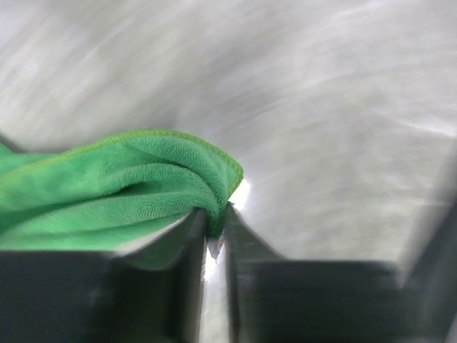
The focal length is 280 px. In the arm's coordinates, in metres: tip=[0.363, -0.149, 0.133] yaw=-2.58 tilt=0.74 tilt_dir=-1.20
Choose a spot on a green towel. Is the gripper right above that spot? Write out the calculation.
Green towel: pixel (98, 196)
Going straight down, the gripper lands at: (216, 206)
Gap right in the picture ≈ -0.082 m
Gap up in the picture ≈ -0.011 m, after correcting for the viewing angle (in raw pixels, the point is above the landing spot)
Picture right, in the arm's axes = (cos(yaw), sin(yaw)) = (cos(-2.58), sin(-2.58)) = (-0.846, -0.533)
Picture up, in the arm's axes = (-sin(yaw), cos(yaw)) = (0.533, -0.846)
Move = gap right * picture right + gap up * picture up = -0.082 * (-0.846, -0.533) + (-0.011) * (0.533, -0.846) = (0.064, 0.053) m
New position = tip + move = (0.363, -0.149) + (0.064, 0.053) = (0.427, -0.096) m
Distance to move = sqrt(0.064^2 + 0.053^2) = 0.083 m
Lined up (within 0.02 m)? 0.083 >= 0.02, so no
